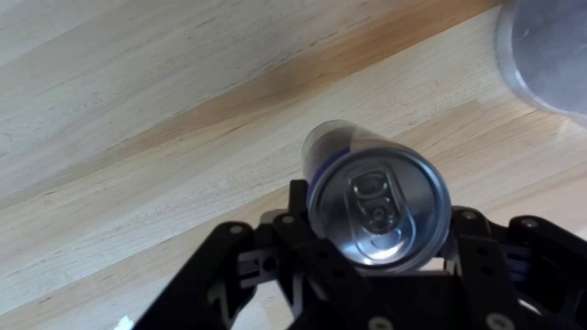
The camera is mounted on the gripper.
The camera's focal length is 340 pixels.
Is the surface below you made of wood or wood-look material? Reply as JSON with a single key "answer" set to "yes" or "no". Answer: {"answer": "yes"}
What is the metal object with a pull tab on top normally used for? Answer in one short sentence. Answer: It is normally used to hold a drink.
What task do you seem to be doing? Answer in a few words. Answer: Gripping a drink can
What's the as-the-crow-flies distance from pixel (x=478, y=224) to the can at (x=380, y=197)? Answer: 3.6 centimetres.
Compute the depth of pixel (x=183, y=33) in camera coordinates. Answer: 27.8 centimetres.
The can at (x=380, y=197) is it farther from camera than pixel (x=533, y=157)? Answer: No.
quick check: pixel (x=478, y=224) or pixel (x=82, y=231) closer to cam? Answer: Pixel (x=478, y=224).
